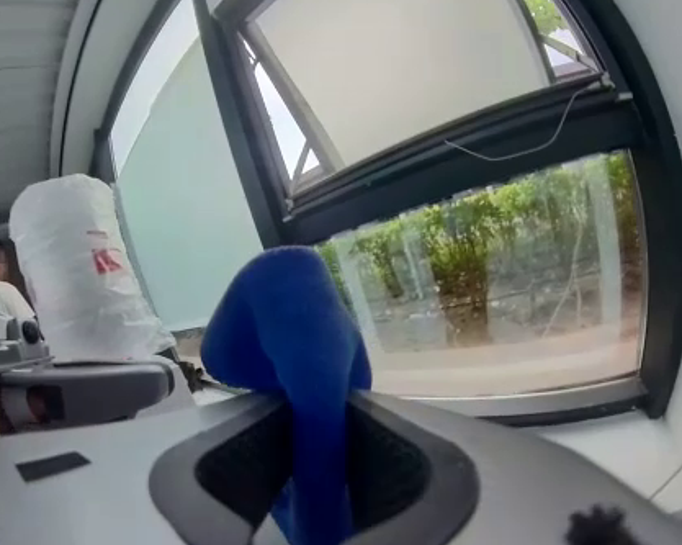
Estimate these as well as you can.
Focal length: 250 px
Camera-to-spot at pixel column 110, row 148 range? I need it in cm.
142.0 cm
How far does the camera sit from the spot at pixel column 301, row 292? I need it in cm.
10.1 cm
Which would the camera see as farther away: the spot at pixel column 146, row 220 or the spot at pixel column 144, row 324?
the spot at pixel column 146, row 220
